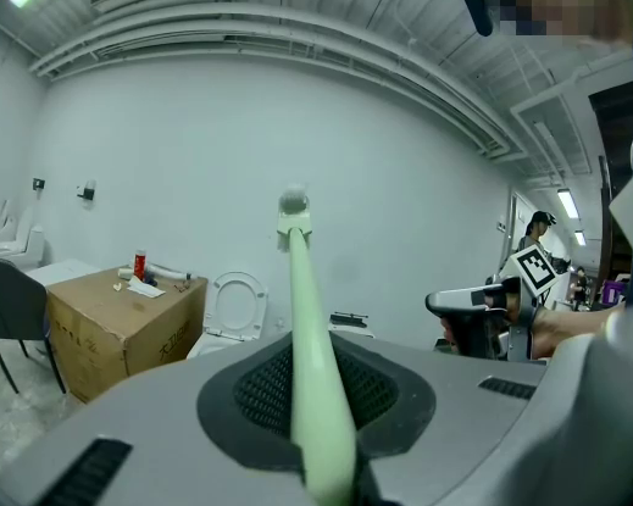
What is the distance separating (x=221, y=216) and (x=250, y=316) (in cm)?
69.9

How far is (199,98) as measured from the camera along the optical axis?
1.000 m

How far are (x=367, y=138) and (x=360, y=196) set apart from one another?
1.683 feet

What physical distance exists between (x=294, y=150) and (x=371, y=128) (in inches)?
27.37

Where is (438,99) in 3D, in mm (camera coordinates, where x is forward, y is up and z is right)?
(1252, 1438, 1185)

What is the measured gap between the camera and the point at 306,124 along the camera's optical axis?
121.3cm

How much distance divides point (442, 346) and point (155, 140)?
3.255 metres

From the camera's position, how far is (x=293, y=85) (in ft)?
3.779

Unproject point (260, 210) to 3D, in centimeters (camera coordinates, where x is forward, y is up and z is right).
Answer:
(121.6, 29.5, -38.7)

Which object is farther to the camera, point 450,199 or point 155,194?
point 450,199

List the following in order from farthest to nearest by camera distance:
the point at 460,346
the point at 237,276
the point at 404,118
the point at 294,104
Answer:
the point at 404,118
the point at 294,104
the point at 237,276
the point at 460,346

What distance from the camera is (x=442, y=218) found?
1523mm

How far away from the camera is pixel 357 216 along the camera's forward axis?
135.5cm

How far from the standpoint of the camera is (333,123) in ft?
4.117

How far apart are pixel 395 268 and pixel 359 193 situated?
68.0 centimetres

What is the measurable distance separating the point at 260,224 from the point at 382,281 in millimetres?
1033

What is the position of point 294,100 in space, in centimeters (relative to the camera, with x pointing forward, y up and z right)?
(117.0, 119.0, -15.9)

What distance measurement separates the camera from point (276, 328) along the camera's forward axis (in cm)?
133.0

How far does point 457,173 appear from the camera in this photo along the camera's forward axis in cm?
154.8

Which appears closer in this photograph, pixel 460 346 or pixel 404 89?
pixel 460 346

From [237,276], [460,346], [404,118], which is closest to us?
[460,346]

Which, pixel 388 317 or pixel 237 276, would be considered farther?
pixel 388 317

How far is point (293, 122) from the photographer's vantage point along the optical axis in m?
1.189
